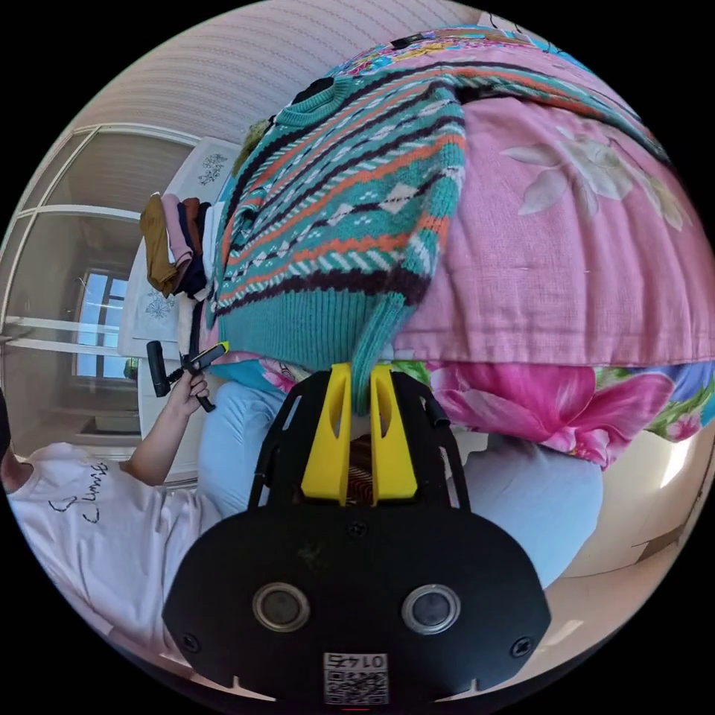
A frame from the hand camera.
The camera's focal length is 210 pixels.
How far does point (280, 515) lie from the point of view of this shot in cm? 4.6
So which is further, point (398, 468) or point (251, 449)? point (251, 449)
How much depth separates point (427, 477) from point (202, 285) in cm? 61.2
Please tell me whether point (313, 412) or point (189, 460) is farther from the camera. point (189, 460)
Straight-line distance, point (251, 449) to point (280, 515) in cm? 45.8
